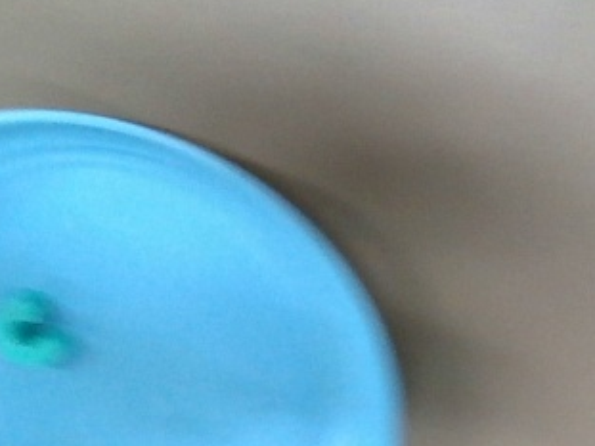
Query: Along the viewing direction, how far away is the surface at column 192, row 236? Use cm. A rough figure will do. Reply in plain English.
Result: 24 centimetres.
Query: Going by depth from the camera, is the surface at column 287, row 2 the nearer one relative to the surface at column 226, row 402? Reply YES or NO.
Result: YES
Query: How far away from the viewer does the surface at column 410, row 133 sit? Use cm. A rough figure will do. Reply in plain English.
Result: Around 23 centimetres.
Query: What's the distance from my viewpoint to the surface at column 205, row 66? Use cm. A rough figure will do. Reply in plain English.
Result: The depth is 23 centimetres.
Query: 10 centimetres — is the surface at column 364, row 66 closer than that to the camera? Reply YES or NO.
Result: NO
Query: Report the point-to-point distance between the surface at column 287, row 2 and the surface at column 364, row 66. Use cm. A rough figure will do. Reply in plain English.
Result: About 3 centimetres, straight-line.
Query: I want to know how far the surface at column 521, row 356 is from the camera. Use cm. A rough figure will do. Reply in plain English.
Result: 24 centimetres from the camera.
